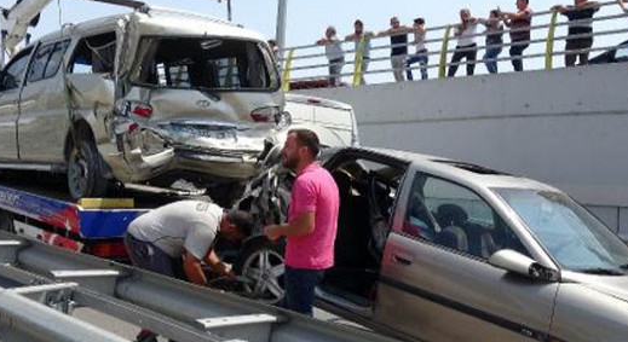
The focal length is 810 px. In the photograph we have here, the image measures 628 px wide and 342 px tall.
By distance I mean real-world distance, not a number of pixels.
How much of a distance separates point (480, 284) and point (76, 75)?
4726 mm

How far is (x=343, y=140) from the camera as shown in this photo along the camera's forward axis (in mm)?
11511

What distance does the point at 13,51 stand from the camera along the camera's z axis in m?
13.7

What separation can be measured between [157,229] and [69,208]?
1.39 metres

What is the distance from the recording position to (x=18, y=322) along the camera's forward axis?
145 inches

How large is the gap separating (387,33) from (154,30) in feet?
32.7

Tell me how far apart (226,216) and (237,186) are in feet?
6.16

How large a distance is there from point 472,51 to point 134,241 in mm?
10074

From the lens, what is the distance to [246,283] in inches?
245

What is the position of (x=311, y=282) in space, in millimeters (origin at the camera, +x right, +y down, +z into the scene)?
(-15, 709, 5156)

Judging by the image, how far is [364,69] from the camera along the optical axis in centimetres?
1719

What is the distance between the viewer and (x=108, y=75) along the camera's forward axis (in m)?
7.29

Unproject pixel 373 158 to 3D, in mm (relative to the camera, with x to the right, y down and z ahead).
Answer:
(441, -90, 6020)

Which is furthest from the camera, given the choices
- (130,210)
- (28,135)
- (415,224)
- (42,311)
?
(28,135)

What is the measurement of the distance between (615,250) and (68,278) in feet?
11.3

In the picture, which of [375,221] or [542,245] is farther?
[375,221]

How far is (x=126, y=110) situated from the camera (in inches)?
281

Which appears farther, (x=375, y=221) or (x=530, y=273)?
(x=375, y=221)

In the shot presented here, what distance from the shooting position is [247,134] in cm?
765

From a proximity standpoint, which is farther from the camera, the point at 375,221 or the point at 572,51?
the point at 572,51

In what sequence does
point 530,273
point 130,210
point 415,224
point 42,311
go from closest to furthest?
point 42,311 < point 530,273 < point 415,224 < point 130,210

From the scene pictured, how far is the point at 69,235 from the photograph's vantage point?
23.3 feet

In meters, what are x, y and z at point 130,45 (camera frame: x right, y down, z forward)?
(-1.62, -1.11, 7.18)
